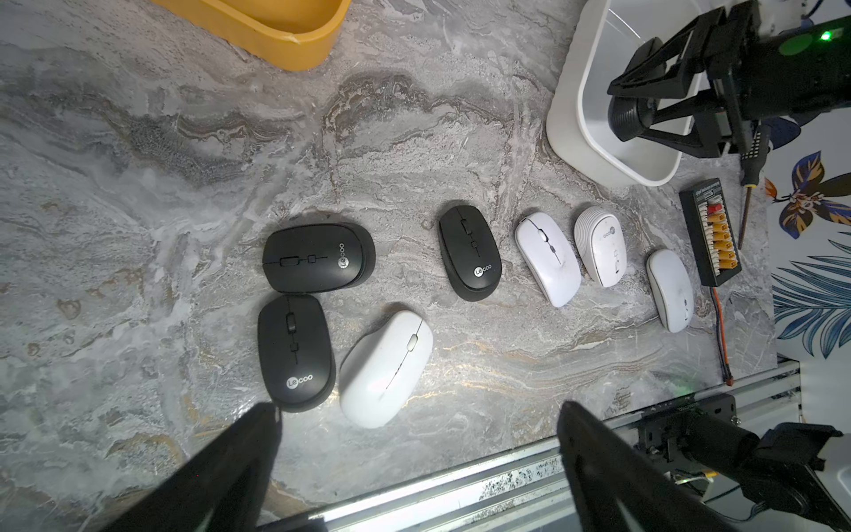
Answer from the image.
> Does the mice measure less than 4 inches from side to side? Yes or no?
yes
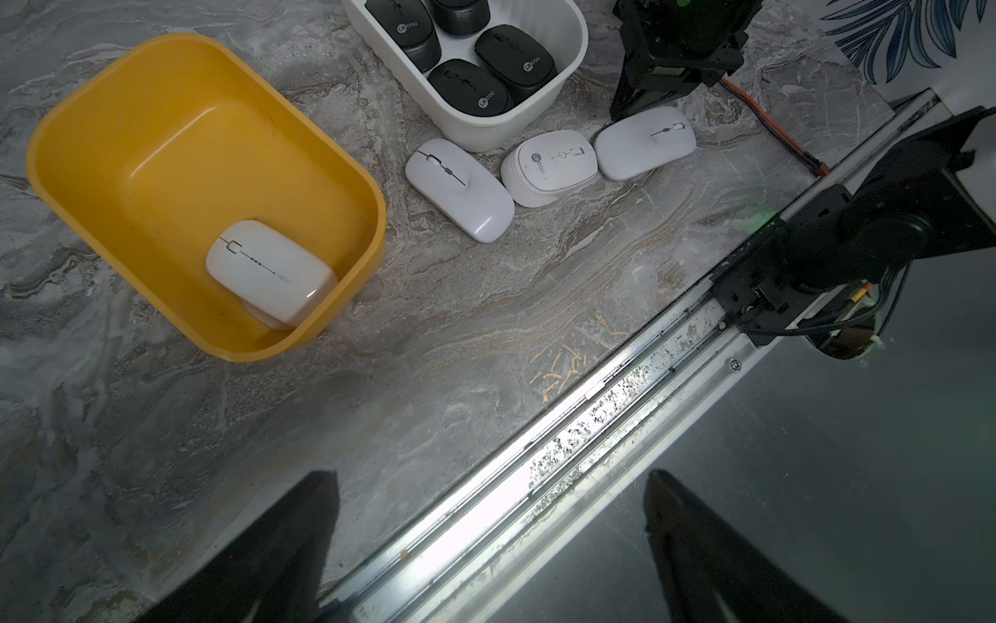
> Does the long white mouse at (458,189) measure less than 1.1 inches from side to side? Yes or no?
no
